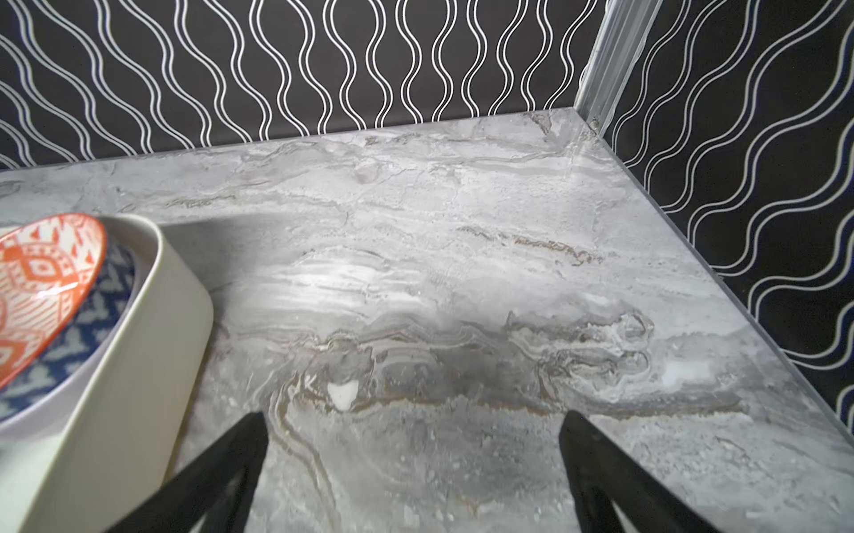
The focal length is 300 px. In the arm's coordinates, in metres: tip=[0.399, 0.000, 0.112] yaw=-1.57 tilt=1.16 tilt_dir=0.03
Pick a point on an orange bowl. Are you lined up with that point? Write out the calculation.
Orange bowl: at (75, 248)
Where the gripper would land, going straight down: (419, 472)
Gap right in the image ≈ -0.224 m
Gap up in the image ≈ 0.111 m
Image right, in the arm's axes = (cos(yaw), sin(yaw)) = (cos(-1.57), sin(-1.57)) = (0.001, -1.000)
Image up, in the arm's axes = (-sin(yaw), cos(yaw)) = (1.000, 0.001)
Move = gap right × image right + gap up × image up = -0.224 × (0.001, -1.000) + 0.111 × (1.000, 0.001) = (0.111, 0.224) m
Target = tip + move = (0.399, 0.000) + (0.111, 0.224) = (0.510, 0.224) m
Length of the move = √(0.111² + 0.224²) = 0.250 m
Lined up (within 0.02 m)? 0.250 ≥ 0.02, so no
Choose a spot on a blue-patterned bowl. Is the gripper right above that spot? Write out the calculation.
Blue-patterned bowl: at (78, 341)
Where the gripper would land, going straight down: (419, 472)
Gap right in the image ≈ -0.166 m
Gap up in the image ≈ 0.044 m
Image right, in the arm's axes = (cos(yaw), sin(yaw)) = (cos(-1.57), sin(-1.57)) = (0.001, -1.000)
Image up, in the arm's axes = (-sin(yaw), cos(yaw)) = (1.000, 0.001)
Move = gap right × image right + gap up × image up = -0.166 × (0.001, -1.000) + 0.044 × (1.000, 0.001) = (0.044, 0.166) m
Target = tip + move = (0.399, 0.000) + (0.044, 0.166) = (0.443, 0.166) m
Length of the move = √(0.044² + 0.166²) = 0.172 m
Lined up (within 0.02 m)? 0.172 ≥ 0.02, so no
